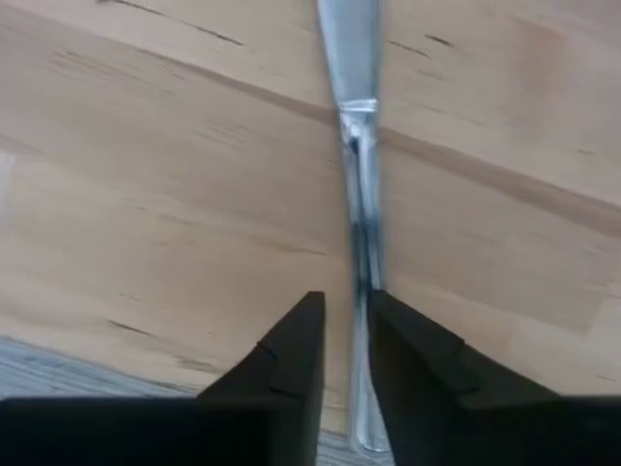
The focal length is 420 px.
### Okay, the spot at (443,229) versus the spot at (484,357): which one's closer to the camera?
The spot at (484,357)

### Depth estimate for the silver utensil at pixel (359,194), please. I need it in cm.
13.2 centimeters

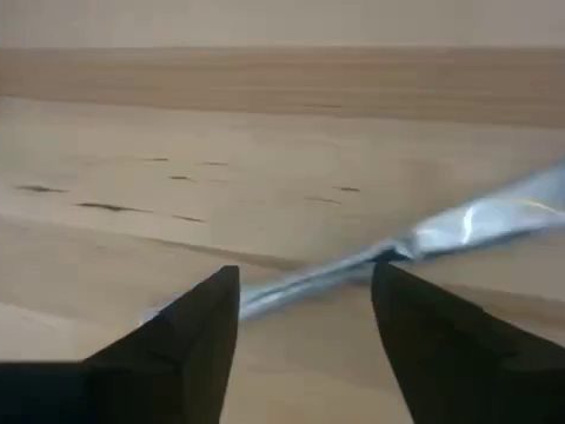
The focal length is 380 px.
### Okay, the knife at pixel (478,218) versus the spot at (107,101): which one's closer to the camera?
The knife at pixel (478,218)

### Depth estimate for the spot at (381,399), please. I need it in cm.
14.2 centimeters

